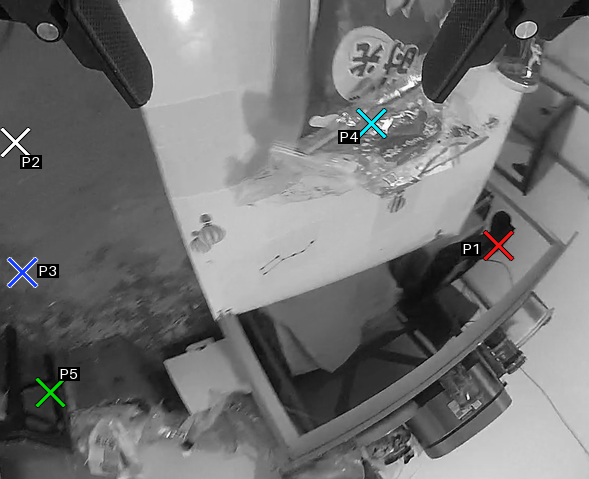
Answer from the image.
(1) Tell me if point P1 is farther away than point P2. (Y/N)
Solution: Y.
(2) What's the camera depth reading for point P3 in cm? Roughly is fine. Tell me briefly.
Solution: 76 cm from the camera.
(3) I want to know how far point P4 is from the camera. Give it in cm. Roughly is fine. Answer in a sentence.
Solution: Point P4 sits about 22 cm away.
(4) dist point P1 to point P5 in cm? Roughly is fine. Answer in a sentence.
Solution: I'd say 188 cm.
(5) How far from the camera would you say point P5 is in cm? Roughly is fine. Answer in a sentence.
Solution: Its depth is about 99 cm.
